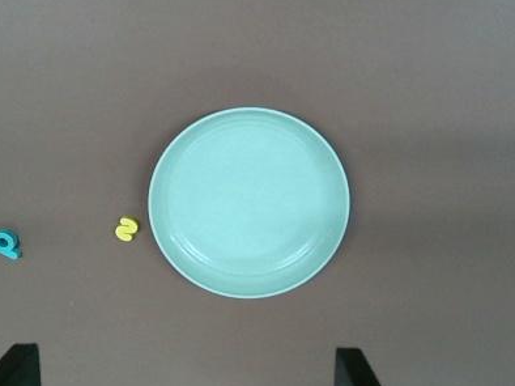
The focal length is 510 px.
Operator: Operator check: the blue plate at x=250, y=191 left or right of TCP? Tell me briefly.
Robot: It's right for the blue plate.
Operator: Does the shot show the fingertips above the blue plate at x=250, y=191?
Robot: No.
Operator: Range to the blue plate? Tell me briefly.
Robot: Depth: 517 millimetres.
